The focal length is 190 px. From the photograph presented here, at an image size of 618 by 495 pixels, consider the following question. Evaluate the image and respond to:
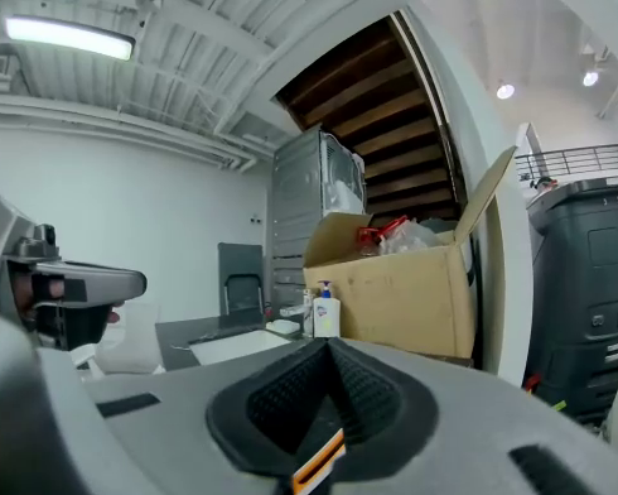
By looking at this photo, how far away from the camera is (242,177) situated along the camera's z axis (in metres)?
2.843

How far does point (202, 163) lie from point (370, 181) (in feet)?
7.554

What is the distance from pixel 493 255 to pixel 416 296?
1.661 ft

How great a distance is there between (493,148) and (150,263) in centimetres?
290.7

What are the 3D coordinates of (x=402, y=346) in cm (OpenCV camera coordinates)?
(25.6, 27.8, 45.7)

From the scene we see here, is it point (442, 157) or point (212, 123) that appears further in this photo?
point (212, 123)

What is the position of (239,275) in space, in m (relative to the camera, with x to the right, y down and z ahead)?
(-0.924, 0.373, 2.442)

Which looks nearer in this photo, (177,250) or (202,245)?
(177,250)

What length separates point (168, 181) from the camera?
2084mm

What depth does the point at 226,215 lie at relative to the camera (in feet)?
8.608

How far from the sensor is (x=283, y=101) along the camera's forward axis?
1.676m

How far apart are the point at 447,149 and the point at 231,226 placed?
2.778 meters

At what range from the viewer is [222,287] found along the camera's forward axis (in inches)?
89.48

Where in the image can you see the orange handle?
(315, 464)

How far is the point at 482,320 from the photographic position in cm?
94.9

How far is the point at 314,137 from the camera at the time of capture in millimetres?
1112

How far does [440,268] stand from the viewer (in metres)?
0.379

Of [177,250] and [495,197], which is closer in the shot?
[495,197]
